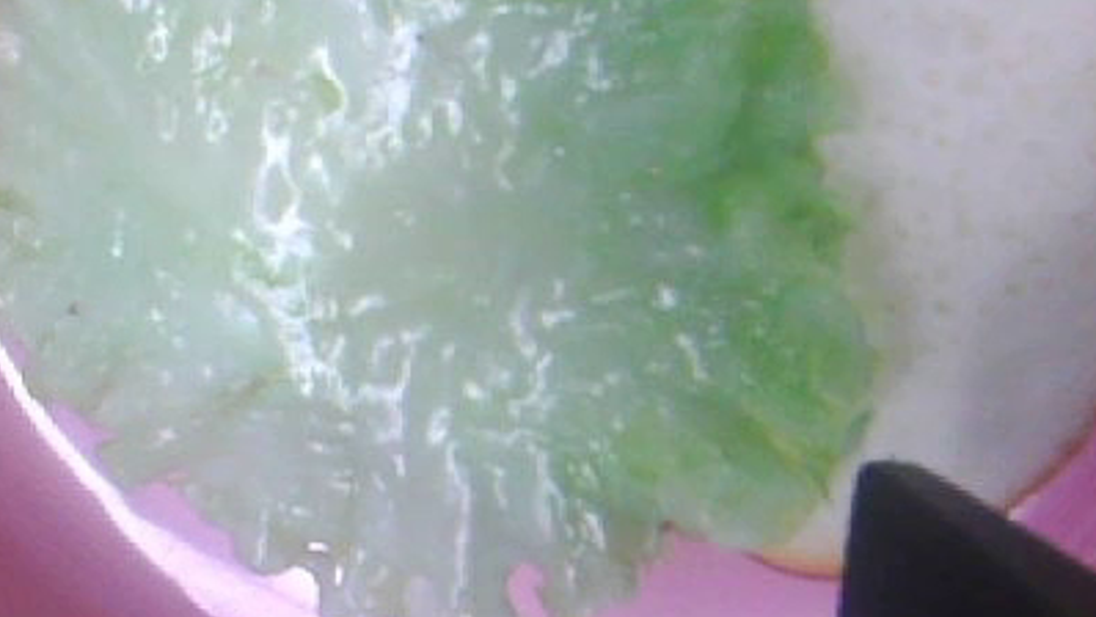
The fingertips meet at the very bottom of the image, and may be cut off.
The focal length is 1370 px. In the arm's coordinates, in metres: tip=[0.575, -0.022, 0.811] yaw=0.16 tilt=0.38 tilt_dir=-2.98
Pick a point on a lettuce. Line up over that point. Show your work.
Lettuce: at (395, 169)
Going straight down, the gripper lands at: (495, 381)
Gap right in the picture ≈ -0.013 m
Gap up in the picture ≈ 0.023 m
Picture right, in the arm's axes = (cos(yaw), sin(yaw)) = (cos(0.16), sin(0.16)) = (0.987, 0.159)
Picture up, in the arm's axes = (-sin(yaw), cos(yaw)) = (-0.159, 0.987)
Move = gap right × picture right + gap up × picture up = -0.013 × (0.987, 0.159) + 0.023 × (-0.159, 0.987) = (-0.016, 0.021) m
Target = tip + move = (0.575, -0.022) + (-0.016, 0.021) = (0.559, -0.001) m
Distance to move = √((-0.016)² + 0.021²) = 0.026 m
Lined up before the move (within 0.02 m)? 0.026 ≥ 0.02, so no
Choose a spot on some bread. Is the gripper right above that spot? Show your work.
Bread: at (976, 28)
Going straight down, the gripper lands at: (495, 381)
Gap right in the picture ≈ 0.043 m
Gap up in the picture ≈ 0.045 m
Picture right, in the arm's axes = (cos(yaw), sin(yaw)) = (cos(0.16), sin(0.16)) = (0.987, 0.159)
Picture up, in the arm's axes = (-sin(yaw), cos(yaw)) = (-0.159, 0.987)
Move = gap right × picture right + gap up × picture up = 0.043 × (0.987, 0.159) + 0.045 × (-0.159, 0.987) = (0.035, 0.051) m
Target = tip + move = (0.575, -0.022) + (0.035, 0.051) = (0.610, 0.029) m
Distance to move = √(0.035² + 0.051²) = 0.062 m
Lined up (within 0.02 m)? 0.062 ≥ 0.02, so no
